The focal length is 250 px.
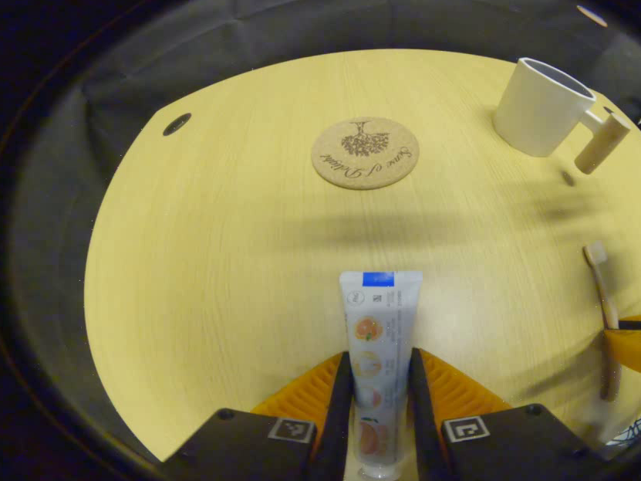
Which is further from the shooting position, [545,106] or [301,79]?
[301,79]

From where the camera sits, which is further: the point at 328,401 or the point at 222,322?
the point at 222,322

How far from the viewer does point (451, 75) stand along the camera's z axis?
245 mm

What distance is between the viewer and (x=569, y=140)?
171 millimetres

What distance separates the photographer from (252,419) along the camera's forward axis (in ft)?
0.208

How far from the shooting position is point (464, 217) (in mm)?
169

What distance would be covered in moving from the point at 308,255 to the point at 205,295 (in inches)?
3.88

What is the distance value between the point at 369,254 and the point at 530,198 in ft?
0.532

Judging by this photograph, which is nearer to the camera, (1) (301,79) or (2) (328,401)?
(2) (328,401)

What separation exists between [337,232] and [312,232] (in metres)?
0.020

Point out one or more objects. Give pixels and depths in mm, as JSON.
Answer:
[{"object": "coaster", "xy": [365, 153], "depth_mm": 206}, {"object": "counter", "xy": [204, 262], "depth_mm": 202}, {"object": "cup", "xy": [544, 108], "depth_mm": 118}]

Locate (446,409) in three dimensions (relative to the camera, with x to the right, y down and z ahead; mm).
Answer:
(44, 75, 65)

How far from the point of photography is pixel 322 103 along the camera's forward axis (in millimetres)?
243

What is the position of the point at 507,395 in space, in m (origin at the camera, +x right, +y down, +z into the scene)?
(0.134, 0.137, 0.111)

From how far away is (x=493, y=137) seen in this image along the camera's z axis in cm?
19.4

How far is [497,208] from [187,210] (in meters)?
0.290

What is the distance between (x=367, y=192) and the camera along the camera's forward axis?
19.4cm

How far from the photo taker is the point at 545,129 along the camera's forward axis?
0.134m
